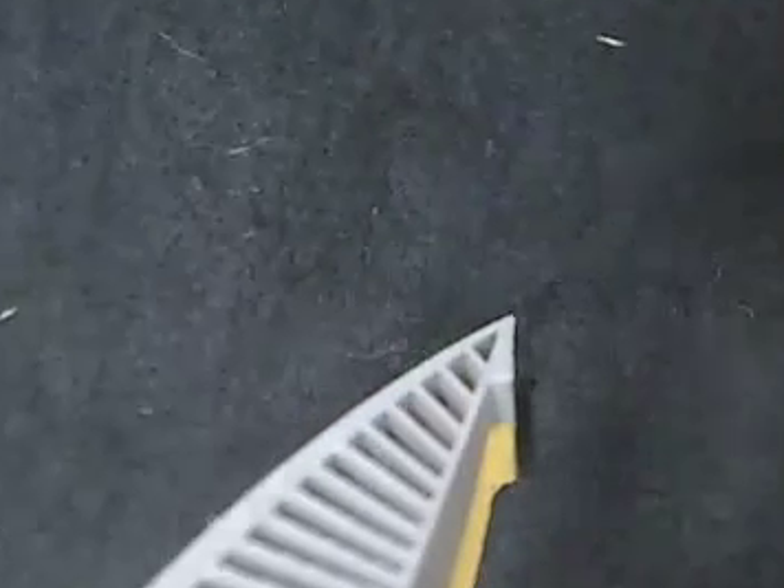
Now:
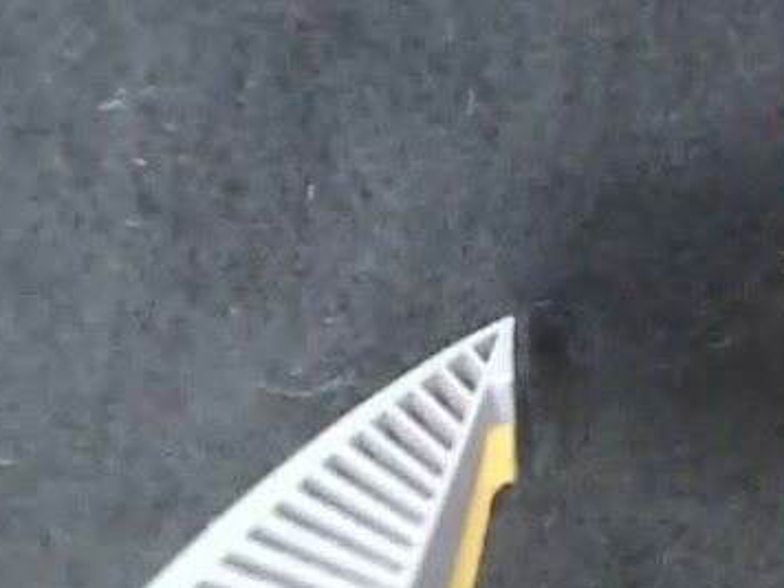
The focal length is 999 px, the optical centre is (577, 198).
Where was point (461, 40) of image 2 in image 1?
[481, 105]
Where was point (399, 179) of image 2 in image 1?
[437, 202]
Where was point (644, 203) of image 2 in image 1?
[612, 217]
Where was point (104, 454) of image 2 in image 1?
[223, 404]
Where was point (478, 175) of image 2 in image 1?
[494, 198]
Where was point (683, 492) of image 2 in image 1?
[646, 426]
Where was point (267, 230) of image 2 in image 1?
[343, 239]
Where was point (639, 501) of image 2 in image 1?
[614, 433]
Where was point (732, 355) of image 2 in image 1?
[678, 326]
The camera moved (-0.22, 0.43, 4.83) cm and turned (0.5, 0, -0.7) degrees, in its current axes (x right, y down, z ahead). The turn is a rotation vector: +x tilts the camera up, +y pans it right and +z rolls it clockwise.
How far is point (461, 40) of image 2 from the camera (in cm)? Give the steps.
Same point in image 1: (481, 105)
Lens distortion: small
Without the rotation = (481, 105) rotated by (-0.5, 0, 0.7) degrees = (482, 113)
Parallax in y = 113 − 40 = 73 px
Pixels from centre = 113 − 198 = -85 px
Depth = (focal length × move down − pixels from centre × move ahead) / parallax = (999 × 0.43 − (-85) × 4.83) / 73 = (429.57 − (-410.55)) / 73 = 840.12 / 73 = 11.5 cm
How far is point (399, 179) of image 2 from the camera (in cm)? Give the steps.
Same point in image 1: (437, 202)
Lens distortion: small
Without the rotation = (437, 202) rotated by (-0.5, 0, 0.7) degrees = (437, 209)
Parallax in x = 437 − 399 = 38 px
Pixels from centre = 437 − 577 = -140 px
Depth = (focal length × move right − pixels from centre × move ahead) / parallax = (999 × (-0.22) − (-140) × 4.83) / 38 = (-219.78 − (-676.2)) / 38 = 456.42 / 38 = 12.0 cm
